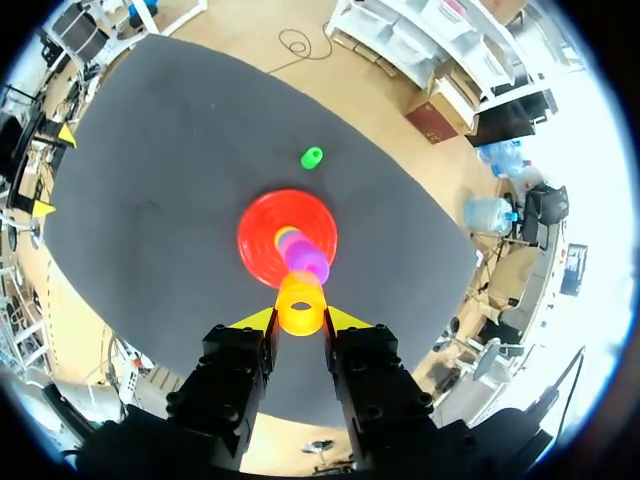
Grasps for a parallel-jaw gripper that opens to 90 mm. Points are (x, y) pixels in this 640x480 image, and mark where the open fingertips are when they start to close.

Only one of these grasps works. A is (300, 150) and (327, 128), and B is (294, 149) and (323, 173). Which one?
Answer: B

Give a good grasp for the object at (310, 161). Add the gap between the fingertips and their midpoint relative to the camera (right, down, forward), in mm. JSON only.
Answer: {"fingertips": [[299, 151], [321, 168]], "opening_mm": 47, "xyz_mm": [5, -126, 346]}

